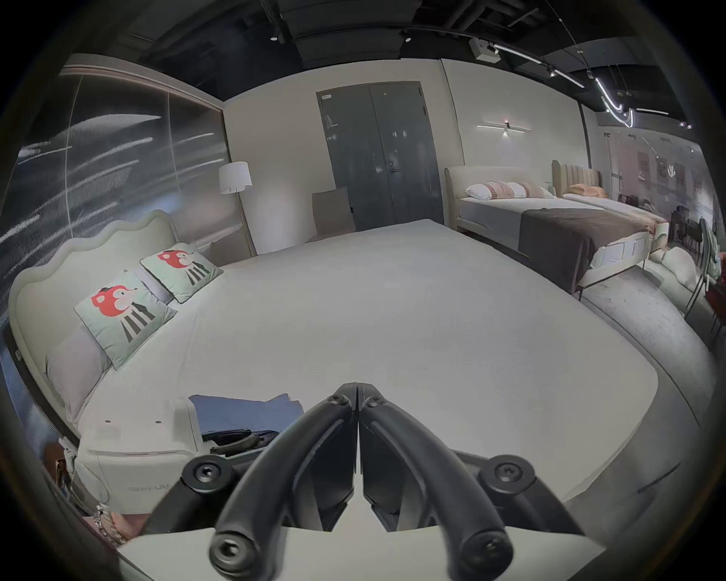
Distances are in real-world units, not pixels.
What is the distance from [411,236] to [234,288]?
905 millimetres

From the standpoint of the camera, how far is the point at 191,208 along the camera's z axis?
1579 mm

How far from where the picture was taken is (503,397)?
0.240 metres

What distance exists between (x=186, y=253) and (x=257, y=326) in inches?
40.24

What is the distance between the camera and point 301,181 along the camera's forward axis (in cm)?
258.6

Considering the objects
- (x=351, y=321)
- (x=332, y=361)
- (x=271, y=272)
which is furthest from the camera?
(x=271, y=272)

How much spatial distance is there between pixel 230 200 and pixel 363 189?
1803 millimetres

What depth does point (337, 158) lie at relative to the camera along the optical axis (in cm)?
250.5

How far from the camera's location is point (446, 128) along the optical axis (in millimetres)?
2333

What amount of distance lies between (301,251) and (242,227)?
1.954 metres

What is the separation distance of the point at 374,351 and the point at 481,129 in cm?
361.2

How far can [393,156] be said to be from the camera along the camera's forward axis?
2531mm

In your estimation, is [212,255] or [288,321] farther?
[212,255]

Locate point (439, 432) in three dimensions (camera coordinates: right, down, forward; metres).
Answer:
(0.098, 0.178, 0.225)

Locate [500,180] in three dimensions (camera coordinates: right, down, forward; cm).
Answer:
(196.0, -159.5, 240.1)

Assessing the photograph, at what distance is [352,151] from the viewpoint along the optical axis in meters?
2.475

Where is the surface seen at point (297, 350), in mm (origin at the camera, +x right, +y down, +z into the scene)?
(-139, 123, 428)

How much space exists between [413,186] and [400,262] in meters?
2.468

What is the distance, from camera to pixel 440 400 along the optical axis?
0.880ft

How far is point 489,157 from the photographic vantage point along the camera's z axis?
2.474 metres

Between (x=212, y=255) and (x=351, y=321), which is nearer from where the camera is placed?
(x=351, y=321)

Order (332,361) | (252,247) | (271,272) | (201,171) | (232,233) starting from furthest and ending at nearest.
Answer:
(252,247), (232,233), (201,171), (271,272), (332,361)

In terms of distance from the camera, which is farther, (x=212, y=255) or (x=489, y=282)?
(x=212, y=255)
